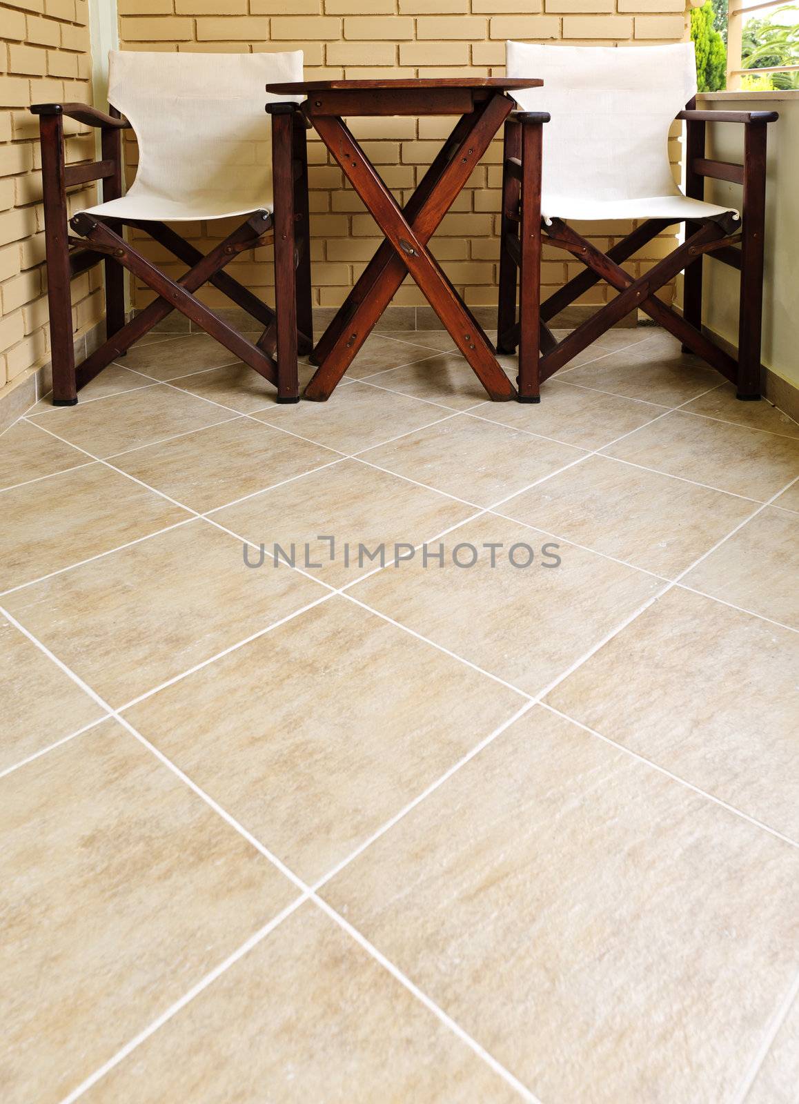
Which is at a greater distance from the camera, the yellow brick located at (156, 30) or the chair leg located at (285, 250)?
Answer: The yellow brick is deeper.
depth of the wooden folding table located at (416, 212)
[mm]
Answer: Estimated at 3096 mm.
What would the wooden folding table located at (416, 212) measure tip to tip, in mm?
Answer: Approximately 675 mm.
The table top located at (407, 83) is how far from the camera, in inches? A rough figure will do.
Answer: 112 in.
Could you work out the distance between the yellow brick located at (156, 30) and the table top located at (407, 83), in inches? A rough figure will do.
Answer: It's about 41 in.
